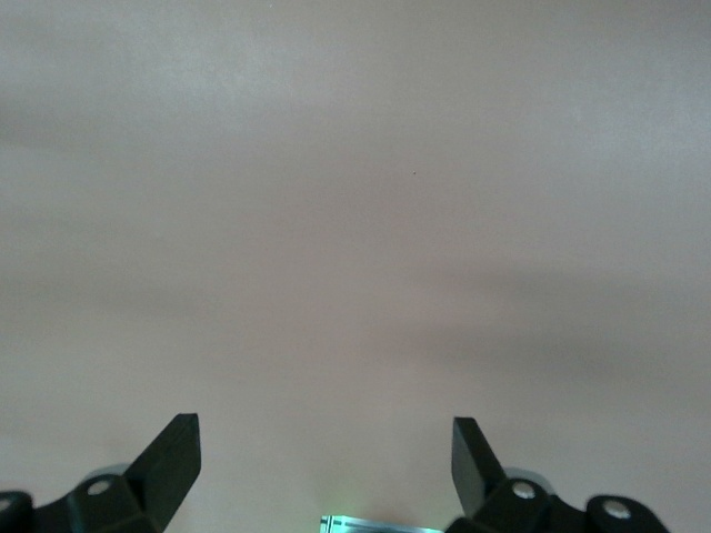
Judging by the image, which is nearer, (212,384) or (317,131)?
(317,131)

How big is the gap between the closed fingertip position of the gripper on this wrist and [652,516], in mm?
103

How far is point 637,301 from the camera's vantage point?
535 millimetres

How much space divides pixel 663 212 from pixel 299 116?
0.446 m

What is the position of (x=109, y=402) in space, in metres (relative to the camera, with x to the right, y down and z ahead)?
(-0.358, 0.193, 0.613)

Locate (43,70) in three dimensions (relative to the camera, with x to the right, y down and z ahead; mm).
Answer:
(-369, -232, 500)

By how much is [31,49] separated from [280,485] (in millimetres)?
650

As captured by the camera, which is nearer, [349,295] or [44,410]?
[349,295]

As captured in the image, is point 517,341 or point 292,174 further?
point 517,341

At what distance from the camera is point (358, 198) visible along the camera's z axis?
1.709ft

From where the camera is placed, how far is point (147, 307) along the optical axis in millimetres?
572

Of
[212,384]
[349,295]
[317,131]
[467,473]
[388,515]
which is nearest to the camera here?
[467,473]

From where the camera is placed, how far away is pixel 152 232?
545 mm

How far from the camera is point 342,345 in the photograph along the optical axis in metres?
0.574

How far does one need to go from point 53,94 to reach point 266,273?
32.7 cm

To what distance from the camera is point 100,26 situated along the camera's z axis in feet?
1.589

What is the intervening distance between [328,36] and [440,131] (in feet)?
0.539

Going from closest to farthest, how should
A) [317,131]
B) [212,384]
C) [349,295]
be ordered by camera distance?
[317,131] → [349,295] → [212,384]

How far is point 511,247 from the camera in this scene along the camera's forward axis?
1.728 ft

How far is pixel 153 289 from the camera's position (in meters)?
0.565

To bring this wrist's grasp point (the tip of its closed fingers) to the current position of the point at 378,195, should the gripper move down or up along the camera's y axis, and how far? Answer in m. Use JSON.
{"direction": "up", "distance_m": 0.147}

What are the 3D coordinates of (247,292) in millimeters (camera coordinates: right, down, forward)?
(-145, 32, 561)

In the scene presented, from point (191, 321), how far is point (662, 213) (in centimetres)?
60.5

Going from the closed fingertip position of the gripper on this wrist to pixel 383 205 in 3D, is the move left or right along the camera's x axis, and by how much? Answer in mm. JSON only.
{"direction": "right", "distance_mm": 42}

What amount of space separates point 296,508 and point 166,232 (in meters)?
0.446

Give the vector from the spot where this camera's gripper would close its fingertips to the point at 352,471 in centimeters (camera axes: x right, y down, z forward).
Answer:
(0.3, 23.6, 45.9)

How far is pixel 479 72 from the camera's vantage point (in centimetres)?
47.7
